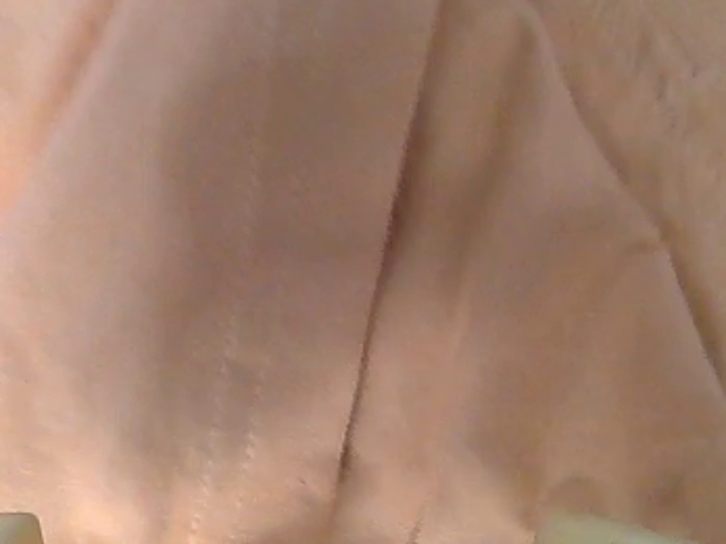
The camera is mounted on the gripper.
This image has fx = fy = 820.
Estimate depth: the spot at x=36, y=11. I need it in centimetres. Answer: around 14.9 centimetres
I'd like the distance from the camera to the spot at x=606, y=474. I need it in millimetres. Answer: around 130 millimetres
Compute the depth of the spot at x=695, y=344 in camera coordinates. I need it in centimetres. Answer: around 12.7 centimetres
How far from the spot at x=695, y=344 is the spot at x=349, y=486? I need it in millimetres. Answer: around 59 millimetres
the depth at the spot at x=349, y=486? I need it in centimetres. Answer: around 14.1 centimetres
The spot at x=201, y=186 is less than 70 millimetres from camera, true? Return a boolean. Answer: false
